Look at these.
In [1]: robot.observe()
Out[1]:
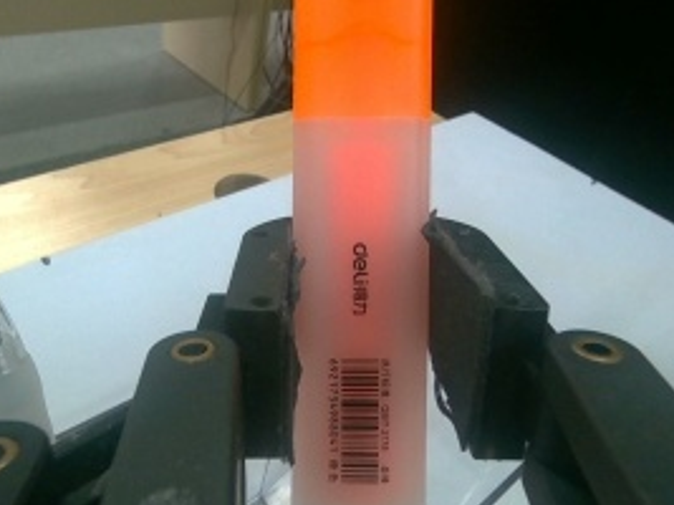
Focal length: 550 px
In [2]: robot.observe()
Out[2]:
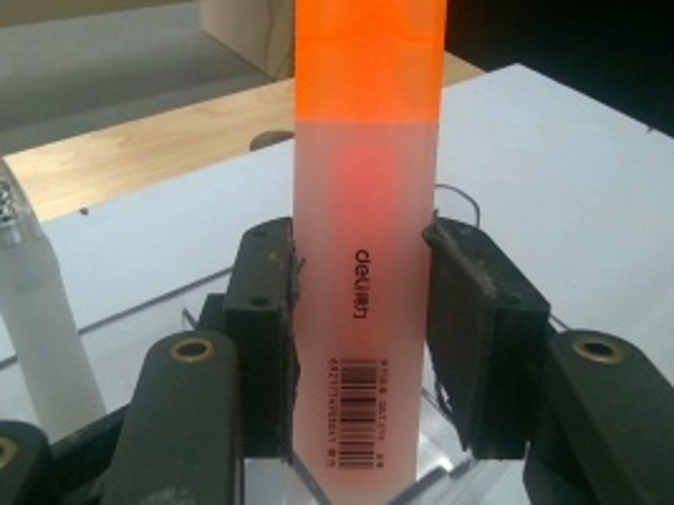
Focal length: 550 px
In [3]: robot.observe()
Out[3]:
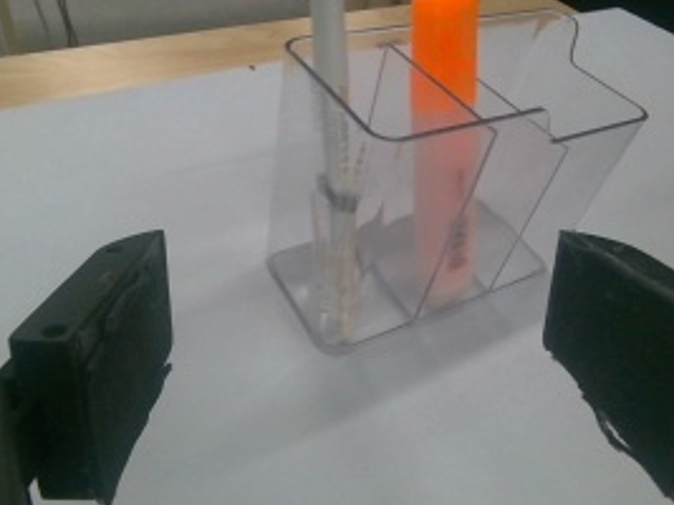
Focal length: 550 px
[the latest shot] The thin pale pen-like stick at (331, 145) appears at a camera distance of seventeen centimetres.
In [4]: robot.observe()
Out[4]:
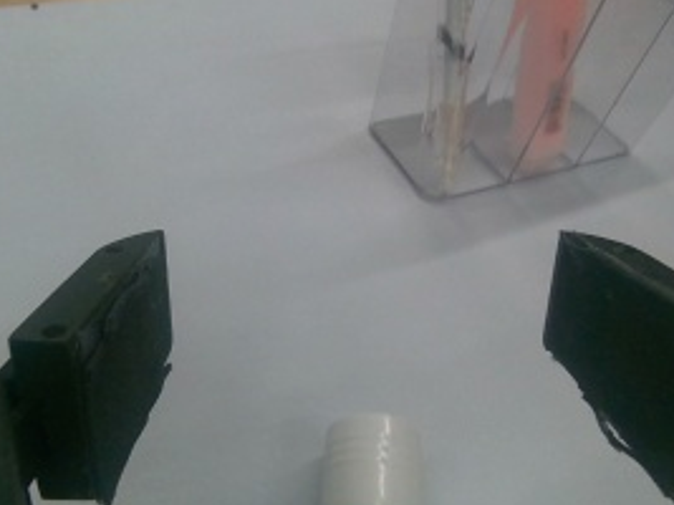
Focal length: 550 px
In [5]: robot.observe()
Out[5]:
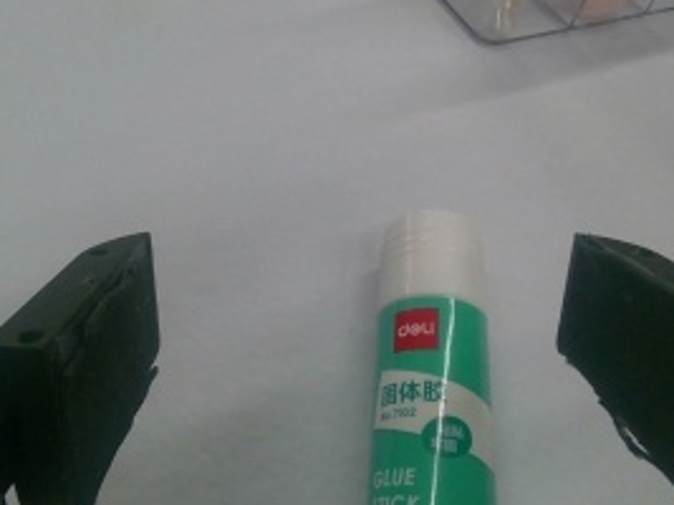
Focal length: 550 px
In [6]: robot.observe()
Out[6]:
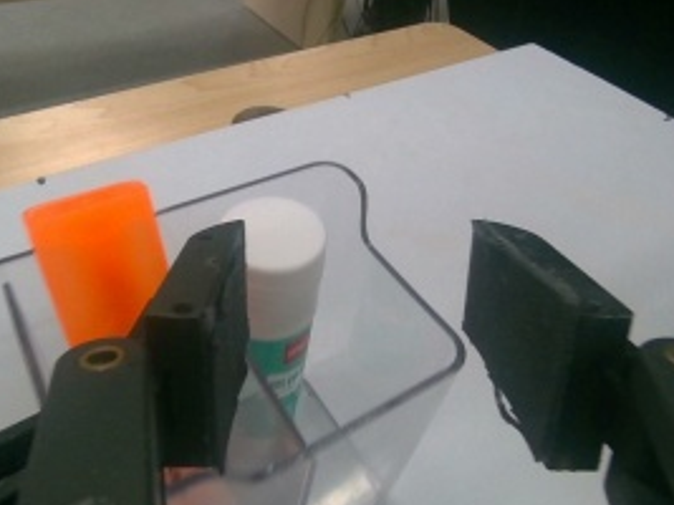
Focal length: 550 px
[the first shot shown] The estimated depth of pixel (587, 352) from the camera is seven centimetres.
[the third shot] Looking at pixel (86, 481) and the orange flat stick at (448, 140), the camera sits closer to pixel (86, 481).
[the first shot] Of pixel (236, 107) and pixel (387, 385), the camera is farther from pixel (236, 107).
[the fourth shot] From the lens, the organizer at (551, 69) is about twenty-one centimetres away.
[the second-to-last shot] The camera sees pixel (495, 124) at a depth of twenty centimetres.
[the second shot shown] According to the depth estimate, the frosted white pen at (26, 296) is nine centimetres from the camera.
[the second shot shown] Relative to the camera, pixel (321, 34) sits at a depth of nine centimetres.
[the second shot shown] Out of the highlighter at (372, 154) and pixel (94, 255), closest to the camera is the highlighter at (372, 154).
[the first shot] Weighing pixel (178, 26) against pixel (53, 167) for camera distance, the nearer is pixel (53, 167).
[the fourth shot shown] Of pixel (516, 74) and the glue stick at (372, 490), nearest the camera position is the glue stick at (372, 490).
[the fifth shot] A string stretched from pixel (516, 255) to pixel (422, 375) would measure seven centimetres.
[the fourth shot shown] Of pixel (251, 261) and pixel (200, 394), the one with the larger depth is pixel (251, 261).
